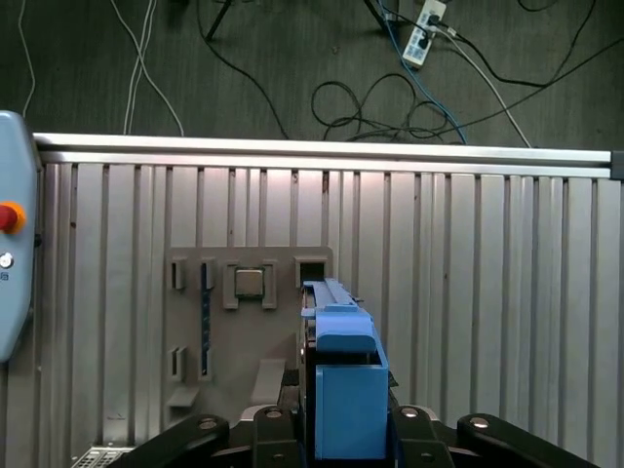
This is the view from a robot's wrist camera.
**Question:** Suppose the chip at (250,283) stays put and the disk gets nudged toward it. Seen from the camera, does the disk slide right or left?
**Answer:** left

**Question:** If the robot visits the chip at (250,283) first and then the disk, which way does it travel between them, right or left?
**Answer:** right

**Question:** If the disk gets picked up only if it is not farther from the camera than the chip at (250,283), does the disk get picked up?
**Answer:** yes

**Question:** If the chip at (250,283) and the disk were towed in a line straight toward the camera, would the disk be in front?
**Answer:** yes

